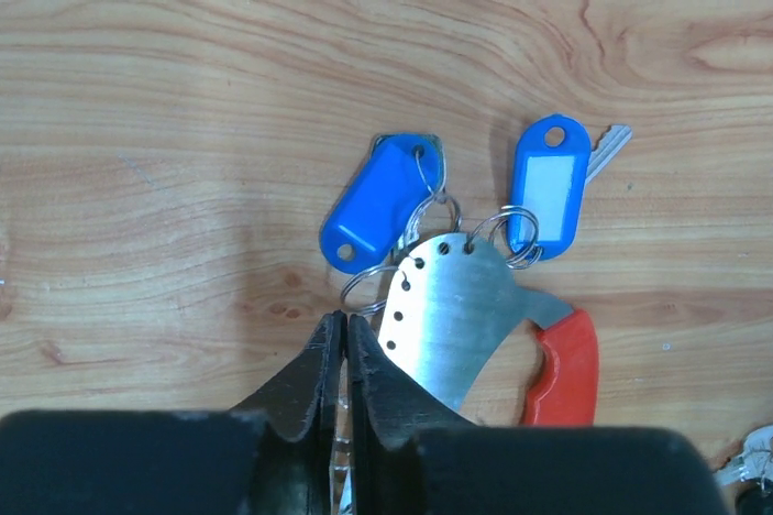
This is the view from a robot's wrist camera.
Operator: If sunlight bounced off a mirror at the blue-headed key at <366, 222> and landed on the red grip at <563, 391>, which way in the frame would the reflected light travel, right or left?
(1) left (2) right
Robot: 2
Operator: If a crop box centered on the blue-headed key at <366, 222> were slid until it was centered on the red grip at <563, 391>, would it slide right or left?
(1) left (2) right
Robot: 2
